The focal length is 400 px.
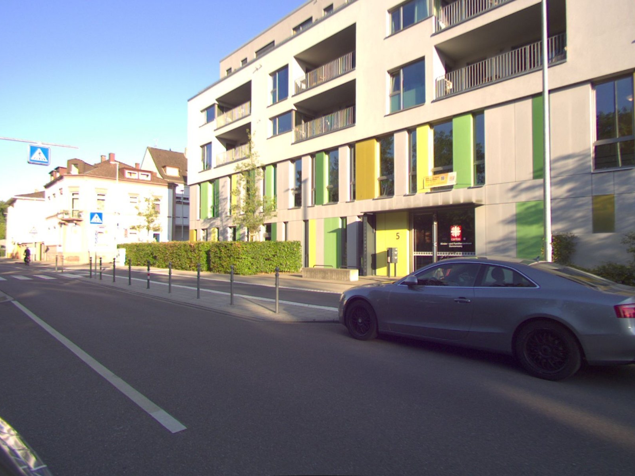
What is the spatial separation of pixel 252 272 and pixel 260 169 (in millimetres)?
5877

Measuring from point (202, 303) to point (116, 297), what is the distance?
4.08 m

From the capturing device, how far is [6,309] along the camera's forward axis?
986 cm

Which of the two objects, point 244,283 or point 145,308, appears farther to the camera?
point 244,283

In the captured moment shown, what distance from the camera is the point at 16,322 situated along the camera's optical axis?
809cm

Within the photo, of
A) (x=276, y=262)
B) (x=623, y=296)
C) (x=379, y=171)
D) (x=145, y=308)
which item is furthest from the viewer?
(x=276, y=262)

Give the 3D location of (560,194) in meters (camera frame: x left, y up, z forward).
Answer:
(-8.34, 1.44, 13.49)

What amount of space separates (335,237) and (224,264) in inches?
242

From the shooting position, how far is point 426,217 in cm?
1747

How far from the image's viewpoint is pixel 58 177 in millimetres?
47948

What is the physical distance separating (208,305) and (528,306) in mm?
8750

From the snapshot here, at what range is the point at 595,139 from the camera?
42.6 ft

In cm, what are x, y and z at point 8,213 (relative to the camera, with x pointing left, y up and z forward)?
(6090, 472, 7844)

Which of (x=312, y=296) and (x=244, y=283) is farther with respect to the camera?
(x=244, y=283)

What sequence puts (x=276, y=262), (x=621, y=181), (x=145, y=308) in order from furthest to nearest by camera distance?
(x=276, y=262) > (x=621, y=181) > (x=145, y=308)

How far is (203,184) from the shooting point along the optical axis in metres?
32.0

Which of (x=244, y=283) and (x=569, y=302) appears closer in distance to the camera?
(x=569, y=302)

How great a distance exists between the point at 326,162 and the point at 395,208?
219 inches

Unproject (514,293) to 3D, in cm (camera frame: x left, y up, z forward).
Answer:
(-236, -65, 473)

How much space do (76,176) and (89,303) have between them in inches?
1584

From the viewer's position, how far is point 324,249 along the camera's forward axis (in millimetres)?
21782

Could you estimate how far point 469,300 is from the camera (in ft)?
16.6

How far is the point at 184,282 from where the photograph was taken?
19224 millimetres
